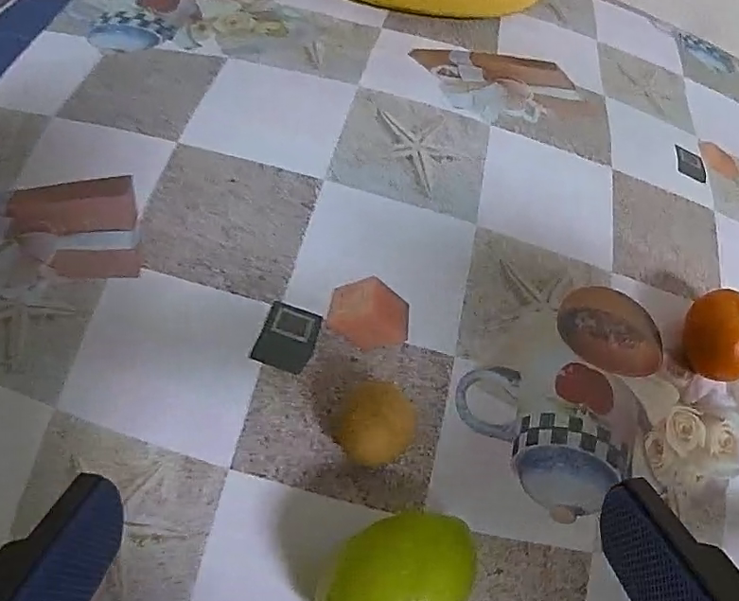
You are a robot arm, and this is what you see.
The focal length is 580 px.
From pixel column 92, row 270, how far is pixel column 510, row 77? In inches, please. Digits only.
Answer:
9.2
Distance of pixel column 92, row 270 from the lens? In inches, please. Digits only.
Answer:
8.1
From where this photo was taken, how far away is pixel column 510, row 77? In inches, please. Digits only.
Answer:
11.7
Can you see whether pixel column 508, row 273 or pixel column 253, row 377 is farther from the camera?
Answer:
pixel column 508, row 273
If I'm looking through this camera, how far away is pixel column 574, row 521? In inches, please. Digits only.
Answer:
7.6
